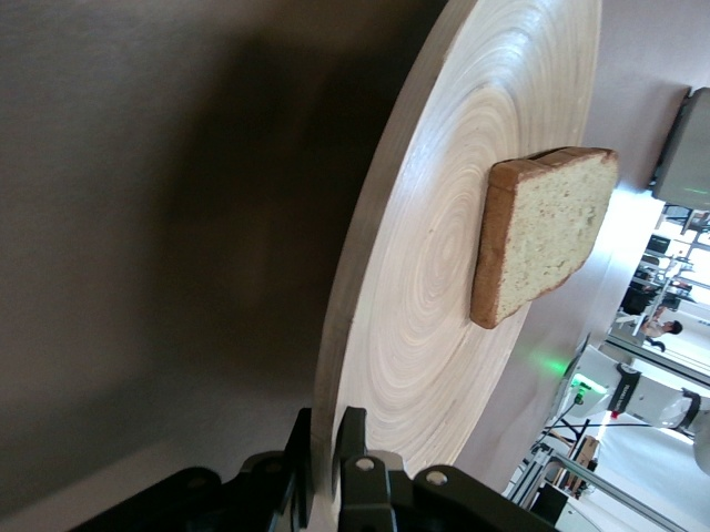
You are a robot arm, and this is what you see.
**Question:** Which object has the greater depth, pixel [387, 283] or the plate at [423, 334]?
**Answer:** the plate at [423, 334]

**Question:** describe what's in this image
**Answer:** A black gripper reaches the edge of a round, light wooden board with sliced bread on it, with a white robot arm and a bright room in the background.

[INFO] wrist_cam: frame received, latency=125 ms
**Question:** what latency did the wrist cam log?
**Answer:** The wrist cam logged a latency of 125 ms.

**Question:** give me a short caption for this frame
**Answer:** Gripper at a wooden board with bread

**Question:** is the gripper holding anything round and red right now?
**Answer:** No, nothing like that.

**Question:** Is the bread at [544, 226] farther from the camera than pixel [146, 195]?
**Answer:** yes

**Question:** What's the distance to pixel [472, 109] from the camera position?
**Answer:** ~199mm

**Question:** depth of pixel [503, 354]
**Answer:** ~354mm

